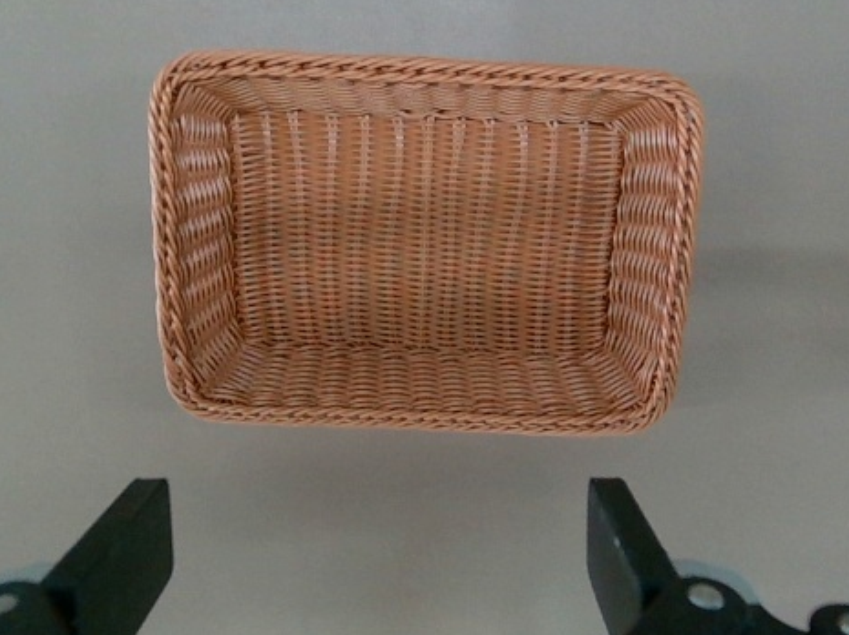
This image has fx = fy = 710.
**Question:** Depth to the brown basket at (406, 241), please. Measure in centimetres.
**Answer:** Roughly 50.9 centimetres

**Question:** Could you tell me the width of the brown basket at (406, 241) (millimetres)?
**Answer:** Roughly 241 millimetres

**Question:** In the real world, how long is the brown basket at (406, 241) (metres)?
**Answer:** Roughly 0.340 metres

